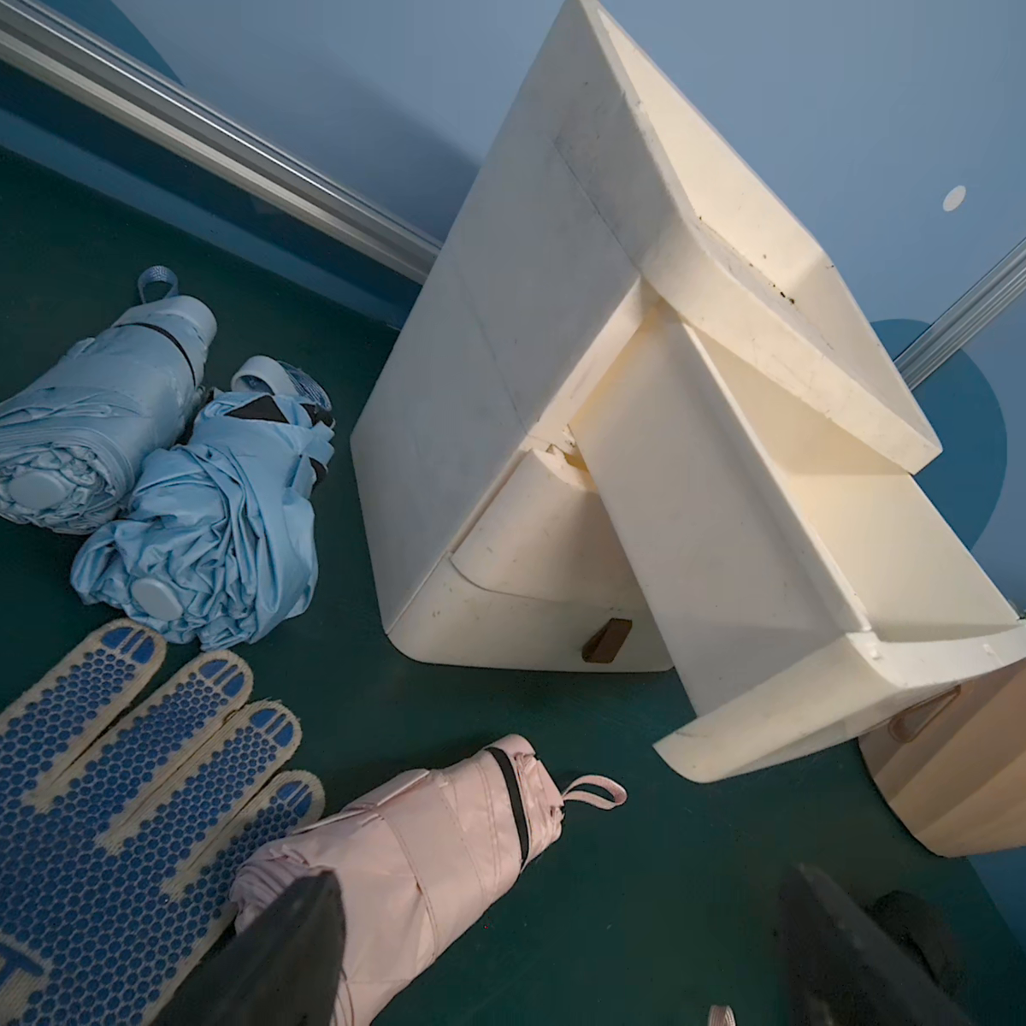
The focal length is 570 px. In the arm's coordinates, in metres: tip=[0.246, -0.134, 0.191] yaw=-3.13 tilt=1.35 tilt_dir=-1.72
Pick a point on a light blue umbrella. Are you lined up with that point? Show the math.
Light blue umbrella: pixel (49, 461)
Spot straight below the gripper: below the image
Gap right in the image ≈ -0.149 m
Gap up in the image ≈ 0.154 m
Image right, in the arm's axes = (cos(yaw), sin(yaw)) = (cos(-3.13), sin(-3.13)) = (-1.000, -0.012)
Image up, in the arm's axes = (-sin(yaw), cos(yaw)) = (0.012, -1.000)
Move = gap right × image right + gap up × image up = -0.149 × (-1.000, -0.012) + 0.154 × (0.012, -1.000) = (0.151, -0.152) m
New position = tip + move = (0.246, -0.134) + (0.151, -0.152) = (0.397, -0.286) m
Length of the move = √(0.151² + (-0.152)²) = 0.214 m
Lined up (within 0.02 m)? 0.214 ≥ 0.02, so no
